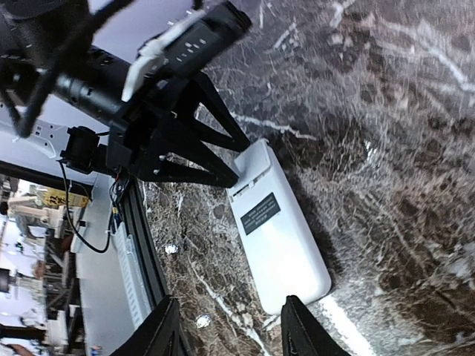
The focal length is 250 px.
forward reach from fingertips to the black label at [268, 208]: 96 mm.
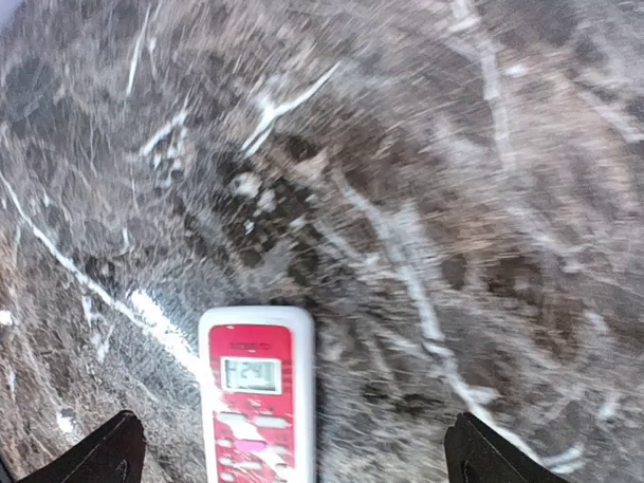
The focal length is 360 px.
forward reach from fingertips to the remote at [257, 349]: 61 mm.
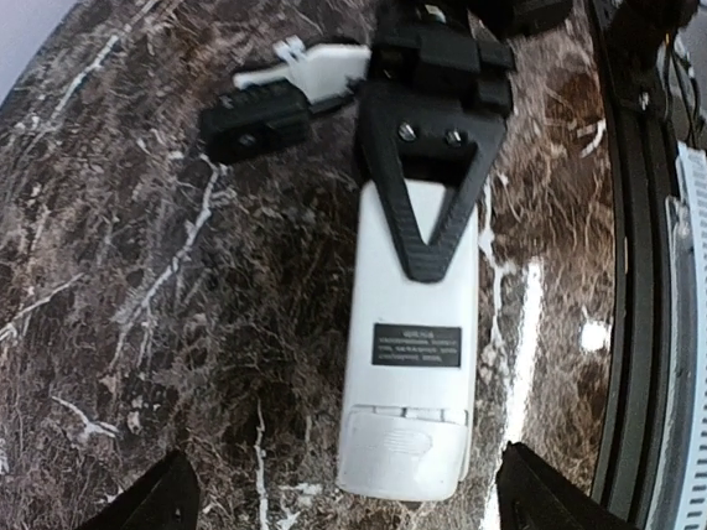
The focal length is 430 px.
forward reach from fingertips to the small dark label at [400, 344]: 73 mm.
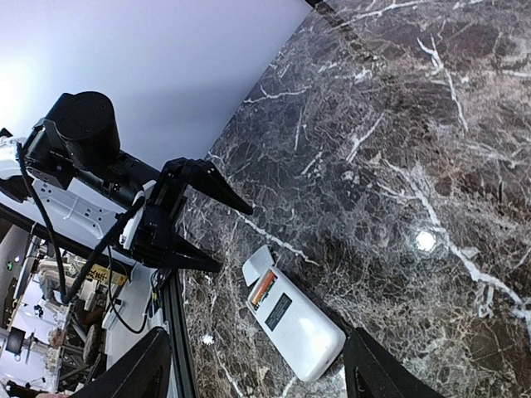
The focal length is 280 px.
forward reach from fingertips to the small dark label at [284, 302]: 128 mm.
